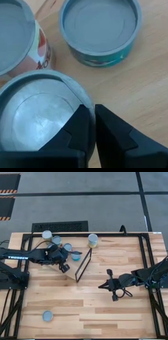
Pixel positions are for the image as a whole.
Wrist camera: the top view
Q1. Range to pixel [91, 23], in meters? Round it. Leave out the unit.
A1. 0.16

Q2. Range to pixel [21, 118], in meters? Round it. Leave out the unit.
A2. 0.12

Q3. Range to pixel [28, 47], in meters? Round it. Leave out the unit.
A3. 0.13

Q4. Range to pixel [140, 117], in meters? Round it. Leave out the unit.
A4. 0.17

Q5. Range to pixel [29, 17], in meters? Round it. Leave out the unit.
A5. 0.13

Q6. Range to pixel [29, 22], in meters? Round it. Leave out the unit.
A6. 0.13

